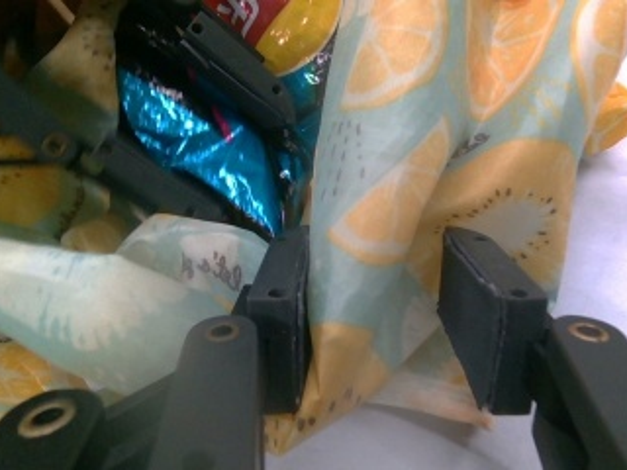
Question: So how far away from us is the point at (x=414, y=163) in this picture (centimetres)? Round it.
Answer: 7 centimetres.

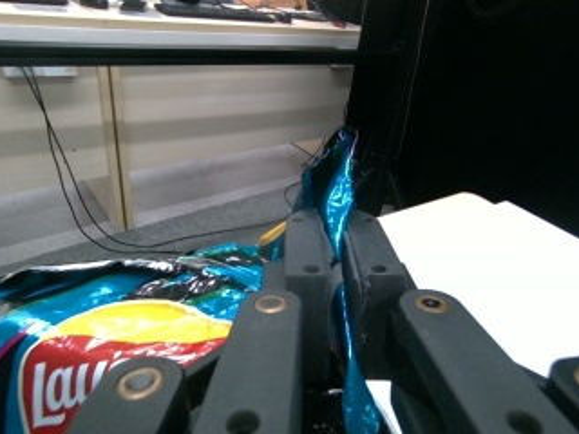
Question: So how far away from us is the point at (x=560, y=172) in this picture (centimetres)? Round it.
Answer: 122 centimetres.

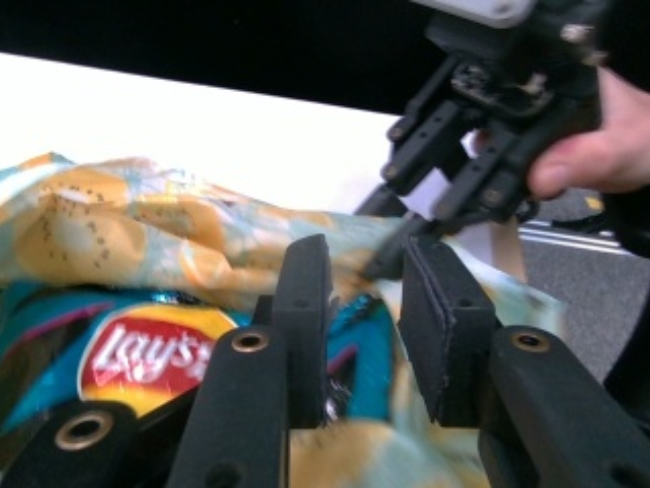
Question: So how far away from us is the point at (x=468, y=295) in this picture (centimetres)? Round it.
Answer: 8 centimetres.

